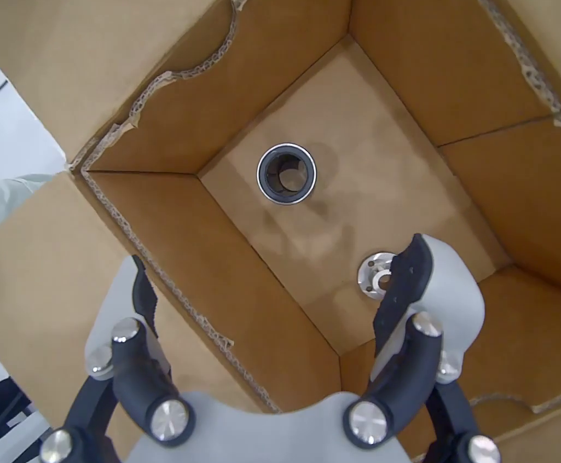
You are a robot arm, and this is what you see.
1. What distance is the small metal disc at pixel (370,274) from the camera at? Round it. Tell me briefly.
It's roughly 11 in from the lens.
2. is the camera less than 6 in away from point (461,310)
Yes
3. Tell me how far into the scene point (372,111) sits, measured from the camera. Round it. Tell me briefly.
The depth is 10 in.
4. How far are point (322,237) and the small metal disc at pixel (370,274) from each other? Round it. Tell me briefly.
That's roughly 3 in.
